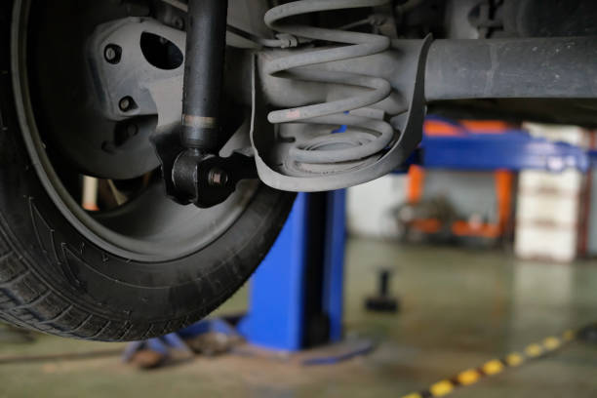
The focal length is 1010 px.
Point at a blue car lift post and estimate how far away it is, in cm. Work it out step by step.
Location: (320, 252)
Edges: (125, 357), (527, 135)
Size in pixels = sqrt((527 - 125)^2 + (357 - 135)^2) = 459 px
True size ≈ 165.0 cm
Depth = focal length * true size / size in pixels = 1010 * 165.0 / 459 = 363.1 cm
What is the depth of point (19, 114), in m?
2.175
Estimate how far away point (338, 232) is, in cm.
369.3
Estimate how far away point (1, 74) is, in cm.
215.9
